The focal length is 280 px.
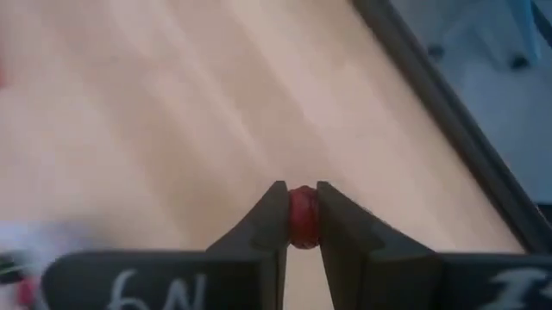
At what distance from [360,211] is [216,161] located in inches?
7.04

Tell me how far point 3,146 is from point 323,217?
27.5cm

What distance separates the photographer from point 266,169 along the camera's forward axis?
0.807 feet

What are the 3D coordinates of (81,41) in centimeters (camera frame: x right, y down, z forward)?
(-16.8, -9.9, 23.8)

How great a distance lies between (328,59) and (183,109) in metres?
0.139

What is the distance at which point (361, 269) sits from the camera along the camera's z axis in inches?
2.41

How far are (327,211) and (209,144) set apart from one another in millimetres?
177

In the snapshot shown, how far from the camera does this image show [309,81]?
255 mm

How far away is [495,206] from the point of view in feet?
0.857

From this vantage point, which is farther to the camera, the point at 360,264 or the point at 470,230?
the point at 470,230

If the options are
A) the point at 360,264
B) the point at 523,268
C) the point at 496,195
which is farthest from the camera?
the point at 496,195

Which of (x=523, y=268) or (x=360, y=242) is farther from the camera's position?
(x=360, y=242)

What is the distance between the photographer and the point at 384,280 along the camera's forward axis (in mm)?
51

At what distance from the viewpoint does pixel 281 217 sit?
78mm

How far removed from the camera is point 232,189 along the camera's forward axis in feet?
0.793

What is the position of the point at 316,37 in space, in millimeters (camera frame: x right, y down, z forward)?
(37, -111, 259)

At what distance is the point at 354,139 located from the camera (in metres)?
0.255

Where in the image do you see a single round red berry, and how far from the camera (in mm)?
(301, 214), 93 mm
